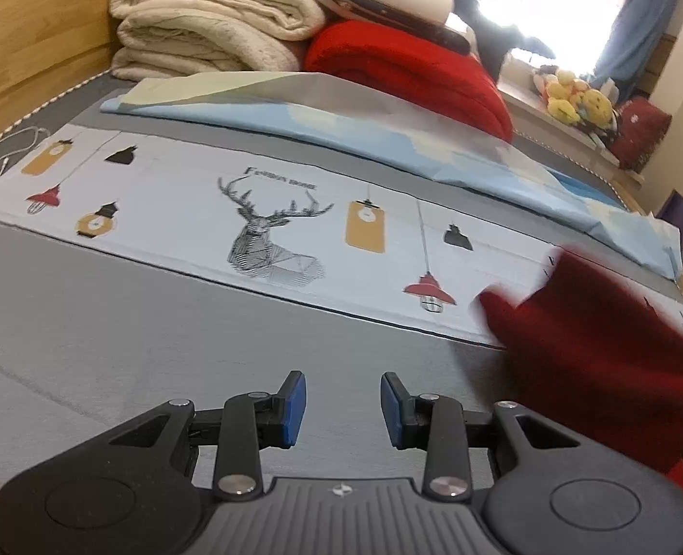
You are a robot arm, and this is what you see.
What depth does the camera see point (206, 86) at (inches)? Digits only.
26.7

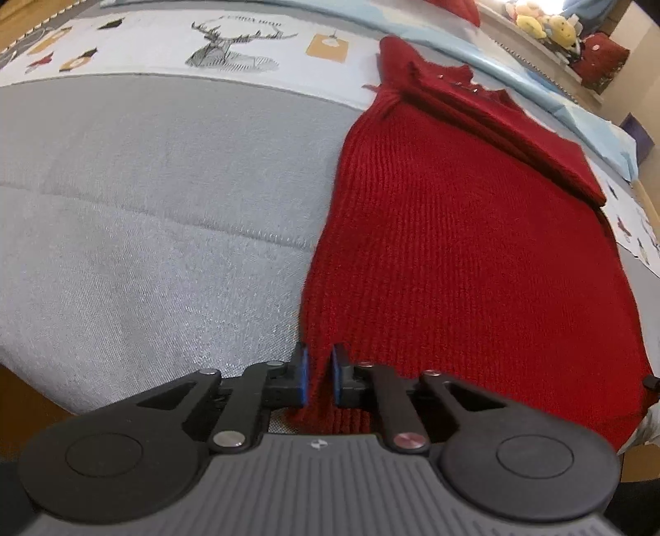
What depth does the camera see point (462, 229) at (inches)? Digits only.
8.6

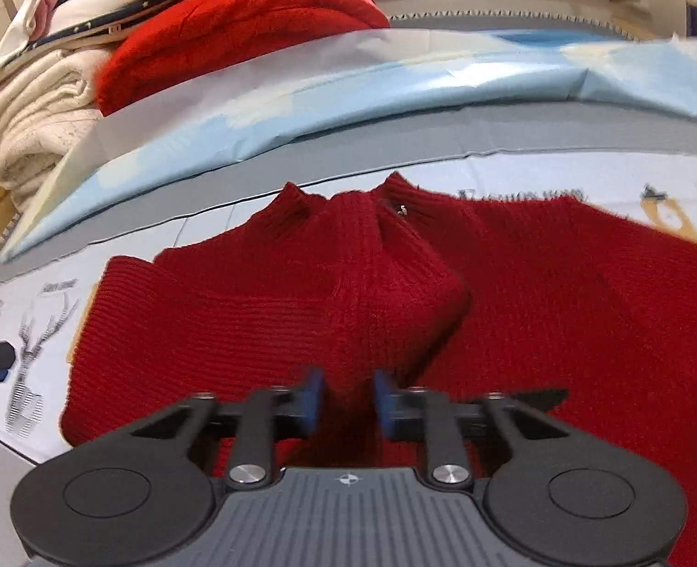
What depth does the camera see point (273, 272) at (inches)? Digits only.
10.4

